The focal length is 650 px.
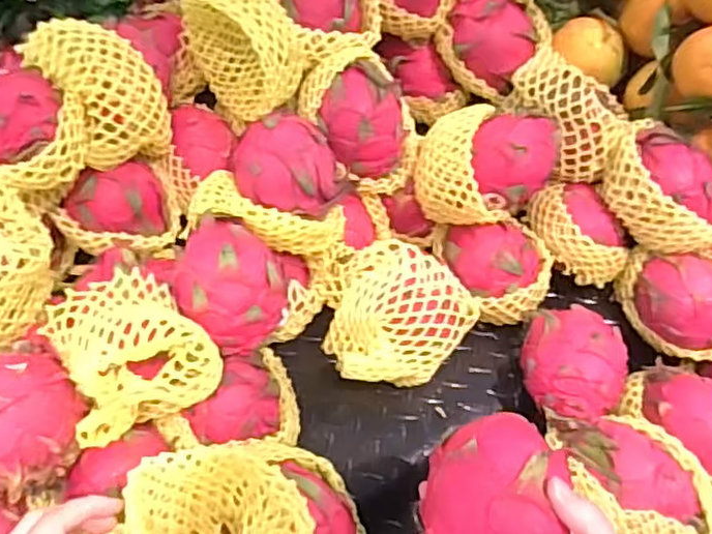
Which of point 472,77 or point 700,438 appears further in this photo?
point 472,77

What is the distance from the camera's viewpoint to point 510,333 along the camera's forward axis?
63.7cm

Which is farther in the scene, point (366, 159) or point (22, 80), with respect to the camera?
point (366, 159)

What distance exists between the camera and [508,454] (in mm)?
355

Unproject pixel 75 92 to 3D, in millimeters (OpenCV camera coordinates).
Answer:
(-226, -140, 520)

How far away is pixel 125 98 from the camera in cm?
53.6

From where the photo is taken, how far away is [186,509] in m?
0.447

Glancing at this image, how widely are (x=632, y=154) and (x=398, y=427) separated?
327mm

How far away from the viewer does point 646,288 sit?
0.616 meters

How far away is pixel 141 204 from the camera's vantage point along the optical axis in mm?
571

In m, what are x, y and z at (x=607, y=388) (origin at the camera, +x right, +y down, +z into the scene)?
(0.202, 0.097, 0.528)

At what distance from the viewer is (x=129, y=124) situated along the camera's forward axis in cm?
53.8

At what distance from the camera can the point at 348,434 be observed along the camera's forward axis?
0.572 metres

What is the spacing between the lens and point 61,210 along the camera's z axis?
0.567m

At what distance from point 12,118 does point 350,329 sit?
1.033ft

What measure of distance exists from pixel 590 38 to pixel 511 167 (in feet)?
0.619

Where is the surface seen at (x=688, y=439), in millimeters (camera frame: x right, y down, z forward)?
(277, 143, 550)

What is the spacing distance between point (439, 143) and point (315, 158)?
0.119 m

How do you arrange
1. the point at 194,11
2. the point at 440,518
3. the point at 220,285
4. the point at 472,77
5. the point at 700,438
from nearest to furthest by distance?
1. the point at 440,518
2. the point at 220,285
3. the point at 700,438
4. the point at 194,11
5. the point at 472,77

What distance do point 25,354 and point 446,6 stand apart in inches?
20.02

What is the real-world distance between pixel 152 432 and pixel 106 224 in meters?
0.188

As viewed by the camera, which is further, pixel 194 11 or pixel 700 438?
pixel 194 11

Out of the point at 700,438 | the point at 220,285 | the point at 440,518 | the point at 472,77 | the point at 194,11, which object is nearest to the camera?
the point at 440,518
